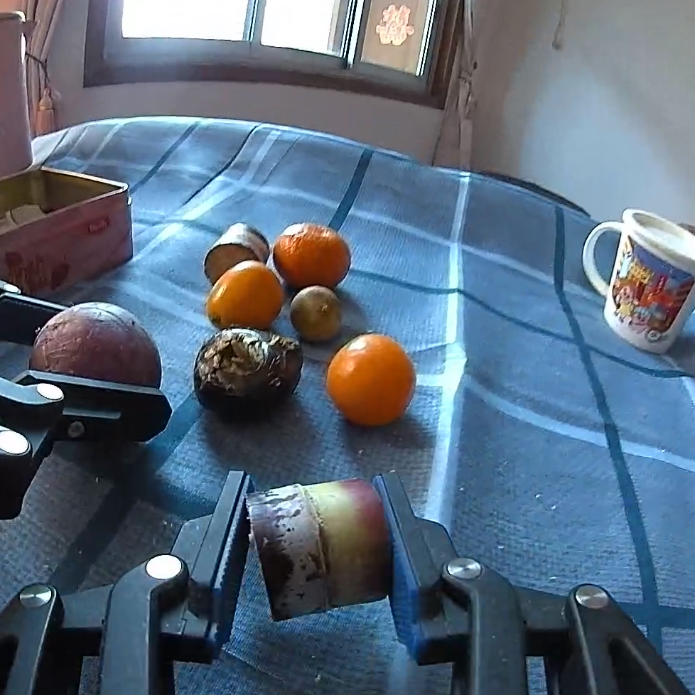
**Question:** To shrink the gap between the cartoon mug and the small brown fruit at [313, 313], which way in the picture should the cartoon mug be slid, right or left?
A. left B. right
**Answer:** A

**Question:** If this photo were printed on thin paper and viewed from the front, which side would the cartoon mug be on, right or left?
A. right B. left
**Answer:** A

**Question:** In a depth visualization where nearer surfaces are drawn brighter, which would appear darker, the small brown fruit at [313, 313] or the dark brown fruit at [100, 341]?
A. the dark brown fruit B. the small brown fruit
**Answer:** B

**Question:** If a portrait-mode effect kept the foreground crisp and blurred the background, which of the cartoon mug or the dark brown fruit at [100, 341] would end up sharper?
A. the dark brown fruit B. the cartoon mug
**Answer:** A

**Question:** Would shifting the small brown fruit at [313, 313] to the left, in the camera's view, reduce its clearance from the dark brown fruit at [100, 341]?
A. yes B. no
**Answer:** A

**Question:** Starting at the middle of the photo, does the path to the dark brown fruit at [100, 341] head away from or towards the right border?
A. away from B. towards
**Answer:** A

